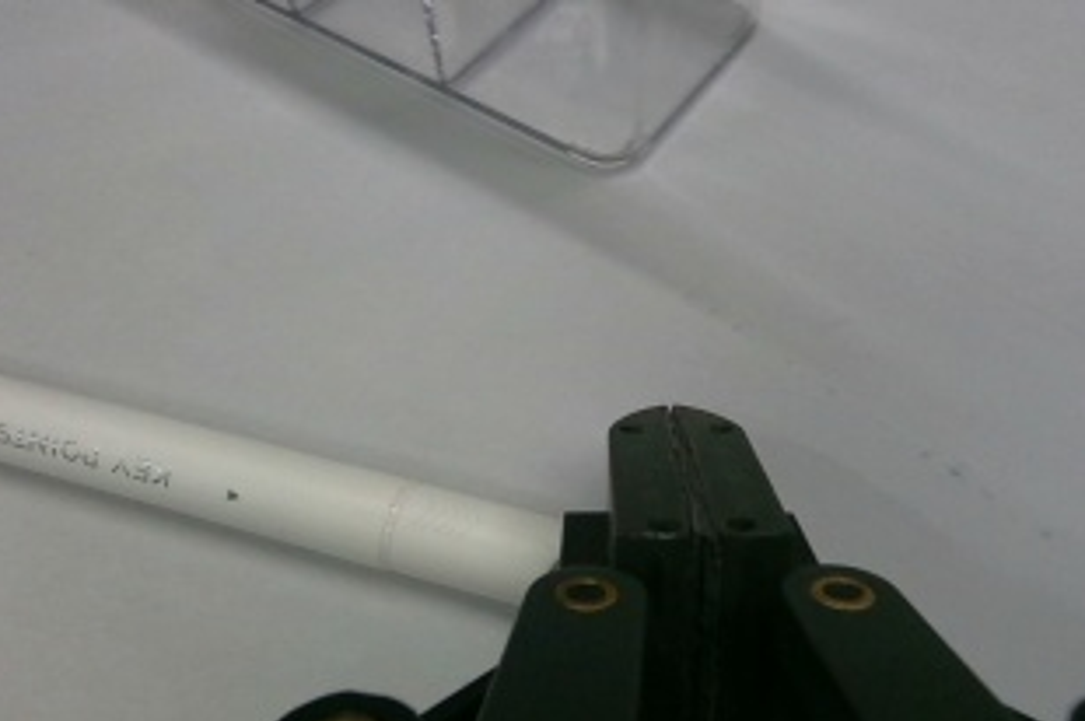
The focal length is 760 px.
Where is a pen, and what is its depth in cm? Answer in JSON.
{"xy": [180, 463], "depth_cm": 10.9}
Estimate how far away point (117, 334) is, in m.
0.129
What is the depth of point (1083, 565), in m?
0.111
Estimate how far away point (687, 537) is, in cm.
7.5
